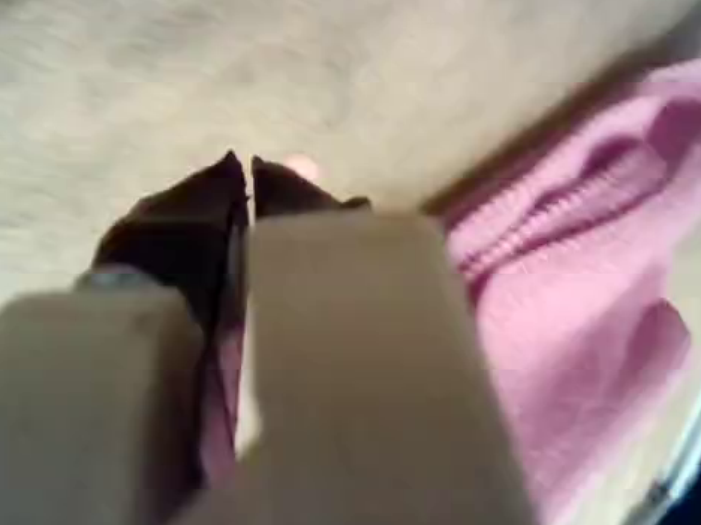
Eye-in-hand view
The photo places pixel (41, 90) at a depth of 9 cm.
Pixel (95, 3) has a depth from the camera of 9 cm.
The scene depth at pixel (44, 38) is 8 cm.
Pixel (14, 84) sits 8 cm from the camera.
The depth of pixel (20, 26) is 8 cm.
